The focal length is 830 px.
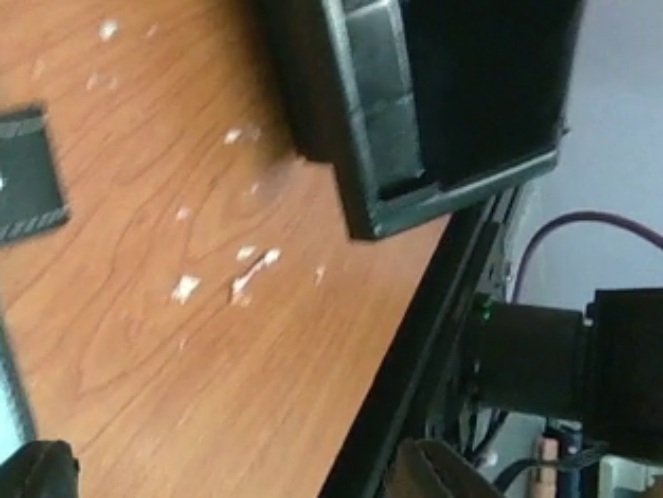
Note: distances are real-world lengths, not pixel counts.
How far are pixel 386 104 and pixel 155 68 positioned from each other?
0.068 metres

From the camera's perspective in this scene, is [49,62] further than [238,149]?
No

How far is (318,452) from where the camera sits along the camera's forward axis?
0.318m

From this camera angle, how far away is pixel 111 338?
0.187 m

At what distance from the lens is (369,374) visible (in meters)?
0.367

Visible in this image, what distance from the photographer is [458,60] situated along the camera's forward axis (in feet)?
0.970

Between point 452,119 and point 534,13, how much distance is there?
0.073 m

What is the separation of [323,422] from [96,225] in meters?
0.164

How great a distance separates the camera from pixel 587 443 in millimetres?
462

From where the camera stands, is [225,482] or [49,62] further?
[225,482]

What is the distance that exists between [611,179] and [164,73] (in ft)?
2.045

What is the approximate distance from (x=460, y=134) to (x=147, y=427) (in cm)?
13.3

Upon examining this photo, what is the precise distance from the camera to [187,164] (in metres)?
0.210

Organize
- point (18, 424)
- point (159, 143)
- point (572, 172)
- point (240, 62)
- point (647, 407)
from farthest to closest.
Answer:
point (572, 172) > point (647, 407) > point (240, 62) > point (159, 143) > point (18, 424)

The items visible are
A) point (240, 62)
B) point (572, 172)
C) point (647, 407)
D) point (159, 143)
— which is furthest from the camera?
point (572, 172)

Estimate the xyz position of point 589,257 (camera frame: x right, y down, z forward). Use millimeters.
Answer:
(235, 6, 803)

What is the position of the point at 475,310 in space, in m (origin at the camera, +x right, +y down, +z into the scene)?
(0.081, 0.034, 0.493)

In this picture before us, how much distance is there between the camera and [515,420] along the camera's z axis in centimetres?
61.6

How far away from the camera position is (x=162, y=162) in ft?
0.655

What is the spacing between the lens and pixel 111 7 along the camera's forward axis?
17.5cm

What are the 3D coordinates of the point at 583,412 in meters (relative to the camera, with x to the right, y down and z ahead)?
(0.129, 0.084, 0.458)

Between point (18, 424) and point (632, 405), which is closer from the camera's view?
point (18, 424)

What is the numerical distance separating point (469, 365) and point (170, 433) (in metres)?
0.295
